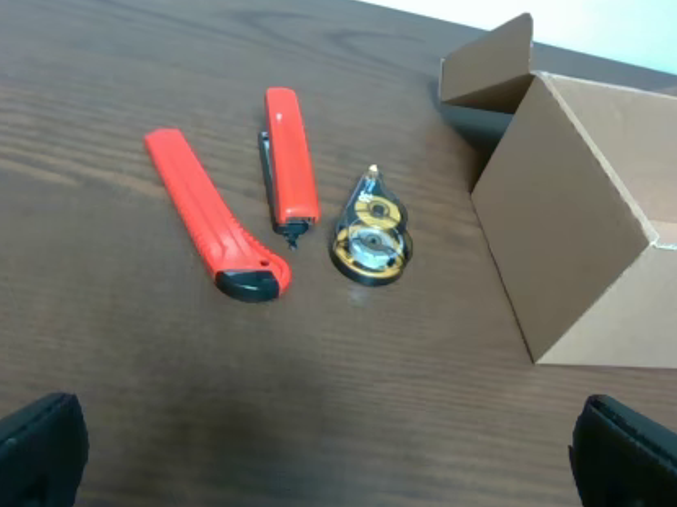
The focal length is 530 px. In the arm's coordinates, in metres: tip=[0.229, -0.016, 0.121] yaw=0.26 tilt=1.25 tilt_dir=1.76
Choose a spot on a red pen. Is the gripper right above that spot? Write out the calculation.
Red pen: pixel (286, 180)
Spot straight below the gripper: below the picture
Gap right in the picture ~ 0.000 m
Gap up in the picture ~ 0.186 m
Picture right, in the arm's axes = (cos(yaw), sin(yaw)) = (cos(0.26), sin(0.26)) = (0.966, 0.257)
Picture up, in the arm's axes = (-sin(yaw), cos(yaw)) = (-0.257, 0.966)
Move = gap right * picture right + gap up * picture up = 0.000 * (0.966, 0.257) + 0.186 * (-0.257, 0.966) = (-0.048, 0.180) m
Target = tip + move = (0.229, -0.016) + (-0.048, 0.180) = (0.181, 0.164) m
Distance to move = sqrt((-0.048)**2 + 0.180**2) = 0.186 m
Lined up (within 0.02 m)? 0.186 >= 0.02, so no
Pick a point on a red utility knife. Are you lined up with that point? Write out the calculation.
Red utility knife: pixel (216, 233)
Spot straight below the gripper: below the picture
Gap right in the picture ~ -0.033 m
Gap up in the picture ~ 0.154 m
Picture right, in the arm's axes = (cos(yaw), sin(yaw)) = (cos(0.26), sin(0.26)) = (0.966, 0.257)
Picture up, in the arm's axes = (-sin(yaw), cos(yaw)) = (-0.257, 0.966)
Move = gap right * picture right + gap up * picture up = -0.033 * (0.966, 0.257) + 0.154 * (-0.257, 0.966) = (-0.071, 0.140) m
Target = tip + move = (0.229, -0.016) + (-0.071, 0.140) = (0.158, 0.124) m
Distance to move = sqrt((-0.071)**2 + 0.140**2) = 0.157 m
Lined up (within 0.02 m)? 0.157 >= 0.02, so no
